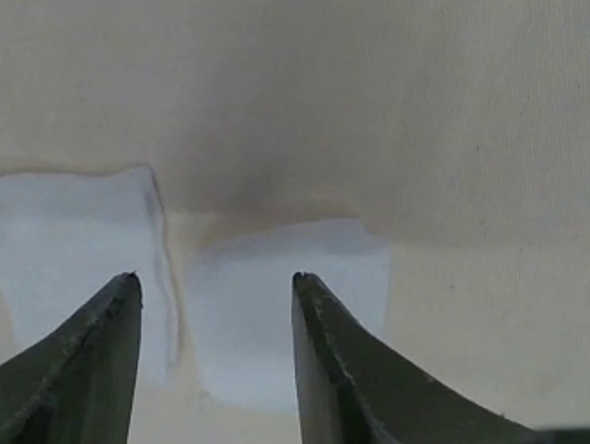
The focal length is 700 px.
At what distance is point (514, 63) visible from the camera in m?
0.136

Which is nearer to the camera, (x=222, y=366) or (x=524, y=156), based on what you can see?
(x=524, y=156)

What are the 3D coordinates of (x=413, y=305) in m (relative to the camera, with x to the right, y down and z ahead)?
(0.029, 0.020, 0.177)

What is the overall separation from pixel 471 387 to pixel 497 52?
0.095 m

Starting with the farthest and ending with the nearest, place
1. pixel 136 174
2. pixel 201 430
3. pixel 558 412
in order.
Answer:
pixel 201 430, pixel 558 412, pixel 136 174

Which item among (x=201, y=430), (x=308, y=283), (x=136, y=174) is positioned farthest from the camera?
(x=201, y=430)

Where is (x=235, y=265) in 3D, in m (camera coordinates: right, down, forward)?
(-0.015, 0.011, 0.177)

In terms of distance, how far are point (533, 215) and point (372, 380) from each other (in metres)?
0.082

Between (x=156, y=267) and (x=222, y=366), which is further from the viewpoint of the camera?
(x=222, y=366)

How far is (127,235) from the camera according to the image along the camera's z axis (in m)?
0.174

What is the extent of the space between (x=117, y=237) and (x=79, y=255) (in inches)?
0.52

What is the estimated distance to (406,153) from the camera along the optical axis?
0.497 ft

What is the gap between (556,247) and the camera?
161 mm

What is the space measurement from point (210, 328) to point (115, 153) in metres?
0.058

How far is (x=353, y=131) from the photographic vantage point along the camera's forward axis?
0.492ft

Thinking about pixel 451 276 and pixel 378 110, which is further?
pixel 451 276

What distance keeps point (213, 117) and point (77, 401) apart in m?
0.079

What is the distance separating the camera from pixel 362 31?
0.136m

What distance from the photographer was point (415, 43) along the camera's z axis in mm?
136

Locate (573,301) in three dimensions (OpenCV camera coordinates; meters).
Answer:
(0.066, 0.019, 0.170)

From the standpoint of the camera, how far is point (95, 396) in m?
0.099

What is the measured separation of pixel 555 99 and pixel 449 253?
0.144 ft

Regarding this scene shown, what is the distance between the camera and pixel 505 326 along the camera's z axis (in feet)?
0.582
